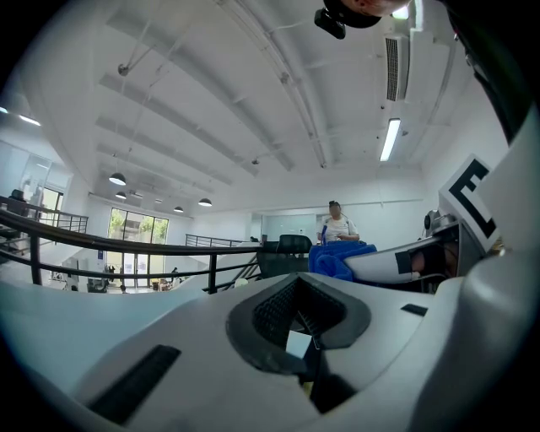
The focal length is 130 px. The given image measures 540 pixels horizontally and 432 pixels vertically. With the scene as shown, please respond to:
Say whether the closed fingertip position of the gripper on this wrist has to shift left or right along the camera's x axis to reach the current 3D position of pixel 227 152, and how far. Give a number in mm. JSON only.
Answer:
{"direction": "left", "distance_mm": 1243}

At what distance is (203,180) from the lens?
17.031 ft

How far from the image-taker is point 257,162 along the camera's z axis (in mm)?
2926

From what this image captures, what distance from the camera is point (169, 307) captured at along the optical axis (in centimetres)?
43.6

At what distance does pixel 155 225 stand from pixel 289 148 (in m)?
6.742

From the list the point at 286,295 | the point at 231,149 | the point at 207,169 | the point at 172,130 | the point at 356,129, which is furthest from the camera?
the point at 207,169

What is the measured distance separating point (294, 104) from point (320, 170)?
2476mm

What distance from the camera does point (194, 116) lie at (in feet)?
7.729

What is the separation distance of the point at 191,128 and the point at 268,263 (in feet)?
11.899

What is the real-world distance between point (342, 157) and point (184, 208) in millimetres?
7391

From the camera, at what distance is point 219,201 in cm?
583.9

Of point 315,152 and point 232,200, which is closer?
point 315,152

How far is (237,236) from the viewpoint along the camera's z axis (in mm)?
5171

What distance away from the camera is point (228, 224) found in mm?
5453

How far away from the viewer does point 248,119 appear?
244.2 cm

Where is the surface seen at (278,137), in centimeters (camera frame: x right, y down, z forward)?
(30.0, -195.6, 304.4)

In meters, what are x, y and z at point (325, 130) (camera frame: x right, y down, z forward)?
(1.276, -1.770, 2.343)

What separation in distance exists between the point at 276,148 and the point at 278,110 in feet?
4.054

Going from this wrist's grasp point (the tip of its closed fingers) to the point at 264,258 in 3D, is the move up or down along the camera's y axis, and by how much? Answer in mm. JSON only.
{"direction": "down", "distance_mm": 584}

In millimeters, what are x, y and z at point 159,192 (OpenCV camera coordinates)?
(-5050, -888, 4944)

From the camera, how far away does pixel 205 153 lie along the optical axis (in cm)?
366.6

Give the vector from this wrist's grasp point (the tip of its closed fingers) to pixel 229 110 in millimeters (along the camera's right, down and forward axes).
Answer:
(-725, -2045, 1937)

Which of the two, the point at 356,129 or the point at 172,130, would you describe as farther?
the point at 172,130

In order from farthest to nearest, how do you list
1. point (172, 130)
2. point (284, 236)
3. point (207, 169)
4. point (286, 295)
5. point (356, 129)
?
point (207, 169) → point (172, 130) → point (356, 129) → point (284, 236) → point (286, 295)

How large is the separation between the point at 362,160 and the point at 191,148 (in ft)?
17.314

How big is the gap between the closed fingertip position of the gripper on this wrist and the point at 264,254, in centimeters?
168.2
